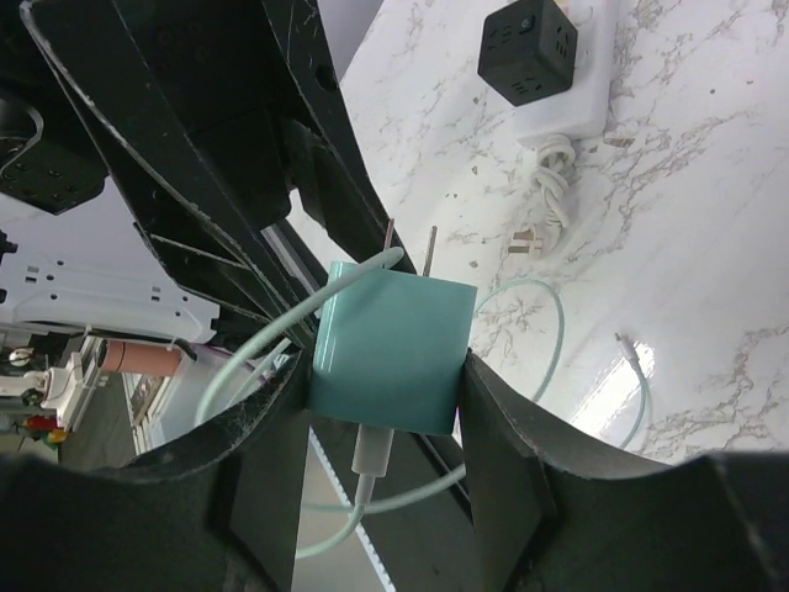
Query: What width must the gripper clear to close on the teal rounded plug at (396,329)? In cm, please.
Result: About 3.9 cm
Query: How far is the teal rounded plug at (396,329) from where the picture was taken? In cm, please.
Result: About 12.8 cm
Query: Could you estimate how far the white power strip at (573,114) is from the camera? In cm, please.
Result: About 40.8 cm
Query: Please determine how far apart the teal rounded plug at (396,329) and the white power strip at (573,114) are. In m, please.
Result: About 0.360 m
